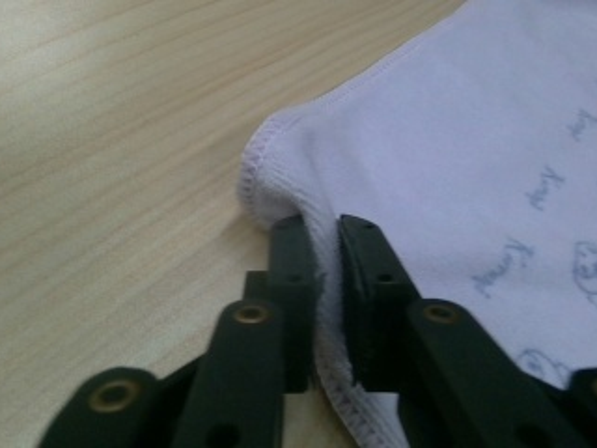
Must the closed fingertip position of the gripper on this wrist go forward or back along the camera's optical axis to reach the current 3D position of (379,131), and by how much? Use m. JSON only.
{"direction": "forward", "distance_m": 0.037}

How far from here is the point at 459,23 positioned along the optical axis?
20.9cm

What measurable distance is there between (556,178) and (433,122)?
0.181ft

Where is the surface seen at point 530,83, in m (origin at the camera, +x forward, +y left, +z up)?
(0.197, -0.111, 0.068)

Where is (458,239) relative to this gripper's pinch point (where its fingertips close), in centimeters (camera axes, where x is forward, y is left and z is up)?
(1.1, -4.2, 0.2)

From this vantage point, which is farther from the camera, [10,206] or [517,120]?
[517,120]

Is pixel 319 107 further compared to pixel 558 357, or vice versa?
pixel 319 107

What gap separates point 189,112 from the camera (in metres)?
0.14

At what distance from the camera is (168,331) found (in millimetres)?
99

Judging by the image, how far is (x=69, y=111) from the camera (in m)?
0.12

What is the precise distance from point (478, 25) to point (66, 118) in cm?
20.2

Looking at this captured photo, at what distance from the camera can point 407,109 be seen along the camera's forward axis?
165 mm

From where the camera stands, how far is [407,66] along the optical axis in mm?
180

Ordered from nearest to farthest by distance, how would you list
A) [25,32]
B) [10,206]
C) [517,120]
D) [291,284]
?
[291,284] → [10,206] → [25,32] → [517,120]

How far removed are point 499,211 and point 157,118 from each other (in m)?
0.12

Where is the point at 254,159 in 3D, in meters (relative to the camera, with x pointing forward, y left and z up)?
(0.097, 0.011, 0.015)

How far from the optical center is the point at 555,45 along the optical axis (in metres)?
0.22

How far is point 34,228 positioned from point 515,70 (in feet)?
0.70

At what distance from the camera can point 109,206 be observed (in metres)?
0.11

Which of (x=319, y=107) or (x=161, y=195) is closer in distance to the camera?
(x=161, y=195)

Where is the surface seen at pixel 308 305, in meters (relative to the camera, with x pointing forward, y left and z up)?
(0.074, -0.002, -0.015)

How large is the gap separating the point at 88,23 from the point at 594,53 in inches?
9.96

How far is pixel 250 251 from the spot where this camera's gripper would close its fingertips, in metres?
0.02

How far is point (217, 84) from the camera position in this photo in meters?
0.15

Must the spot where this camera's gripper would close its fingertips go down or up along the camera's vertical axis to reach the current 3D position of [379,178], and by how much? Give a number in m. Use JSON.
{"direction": "up", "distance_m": 0.021}

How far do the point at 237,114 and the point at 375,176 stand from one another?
0.173 ft

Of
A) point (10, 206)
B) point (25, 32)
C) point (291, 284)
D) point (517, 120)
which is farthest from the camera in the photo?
point (517, 120)
